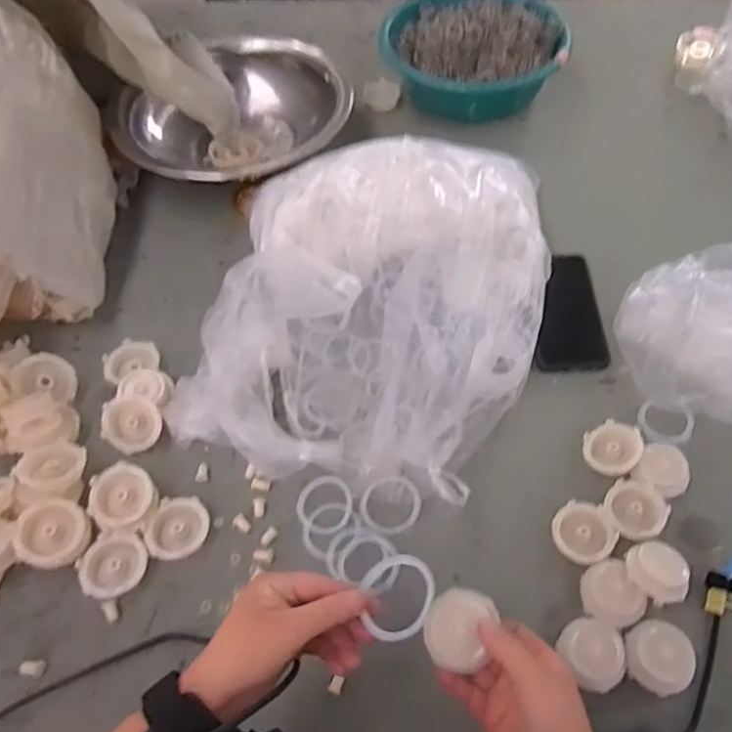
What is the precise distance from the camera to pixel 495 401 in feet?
2.014

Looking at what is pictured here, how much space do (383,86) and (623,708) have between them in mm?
860

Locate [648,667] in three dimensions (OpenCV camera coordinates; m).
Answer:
(0.221, 0.235, 0.449)

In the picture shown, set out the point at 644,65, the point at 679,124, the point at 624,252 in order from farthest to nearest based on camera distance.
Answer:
the point at 644,65, the point at 679,124, the point at 624,252

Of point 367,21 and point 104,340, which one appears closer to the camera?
point 104,340

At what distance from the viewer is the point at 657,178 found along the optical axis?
0.817 meters

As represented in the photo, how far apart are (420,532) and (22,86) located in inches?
25.76

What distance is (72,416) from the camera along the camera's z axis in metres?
0.644

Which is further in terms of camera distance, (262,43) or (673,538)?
(262,43)

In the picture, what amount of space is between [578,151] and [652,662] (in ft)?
2.304

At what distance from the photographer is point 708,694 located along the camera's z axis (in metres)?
0.445

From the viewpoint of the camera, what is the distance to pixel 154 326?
735 millimetres

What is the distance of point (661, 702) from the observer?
44.7 cm

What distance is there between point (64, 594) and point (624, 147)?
0.868 metres

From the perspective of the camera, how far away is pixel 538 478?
58.3 cm

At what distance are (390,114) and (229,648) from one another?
0.778 metres

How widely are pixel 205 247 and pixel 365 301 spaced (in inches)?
8.57

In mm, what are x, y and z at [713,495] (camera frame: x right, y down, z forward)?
(335, 124, 555)

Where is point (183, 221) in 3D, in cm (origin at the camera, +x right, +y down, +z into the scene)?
(-21.8, -17.5, 81.2)

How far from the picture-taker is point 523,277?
63.0 cm

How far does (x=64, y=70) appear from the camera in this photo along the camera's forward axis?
2.607 ft

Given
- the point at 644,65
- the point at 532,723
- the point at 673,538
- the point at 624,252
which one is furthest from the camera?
the point at 644,65

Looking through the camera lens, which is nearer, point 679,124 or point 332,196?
point 332,196
